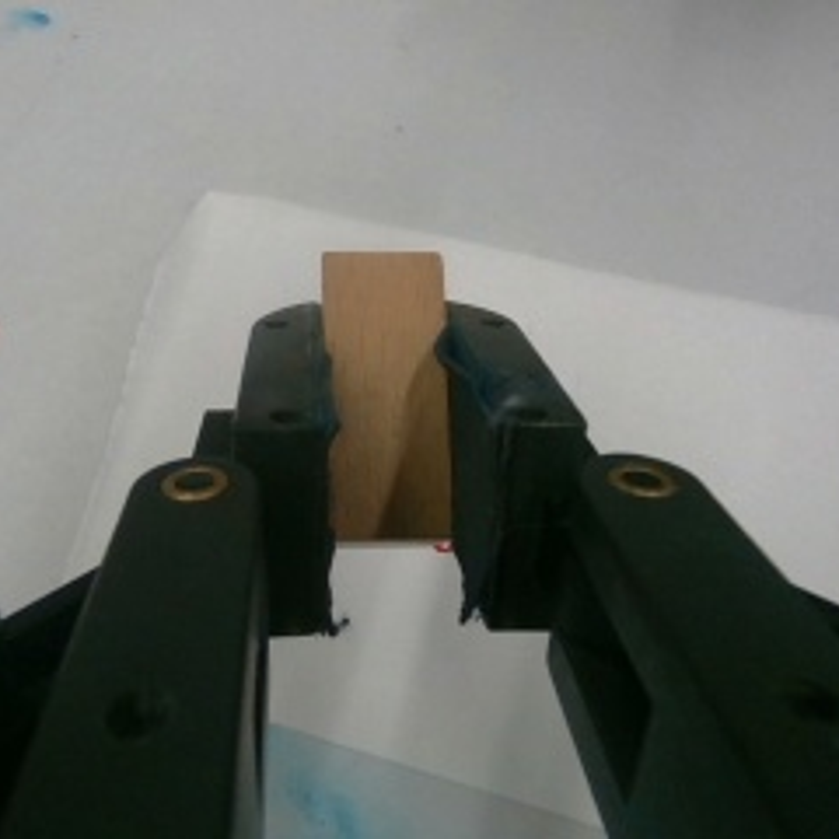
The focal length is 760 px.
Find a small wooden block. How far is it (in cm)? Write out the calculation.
Pixel: (382, 288)
Endpoints: (381, 254), (392, 537)
Span in the image = sqrt((392 - 381)^2 + (537 - 254)^2) = 283 px
Real span ≈ 3.9 cm
Distance = focal length * real span / span in the image = 760 * 3.9 / 283 = 10.5 cm
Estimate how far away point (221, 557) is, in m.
0.067
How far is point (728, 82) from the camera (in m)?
0.183
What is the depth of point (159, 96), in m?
0.194
